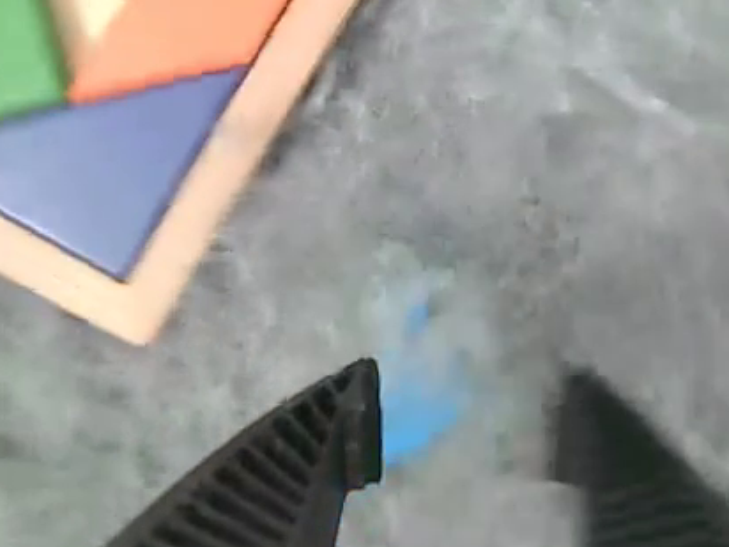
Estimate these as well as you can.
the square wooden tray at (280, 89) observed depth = 16 cm
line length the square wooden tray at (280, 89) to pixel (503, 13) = 5 cm
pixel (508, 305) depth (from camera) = 17 cm
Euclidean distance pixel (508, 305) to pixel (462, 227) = 2 cm
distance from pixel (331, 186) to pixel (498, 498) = 8 cm
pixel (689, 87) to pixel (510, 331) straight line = 6 cm
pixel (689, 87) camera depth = 16 cm
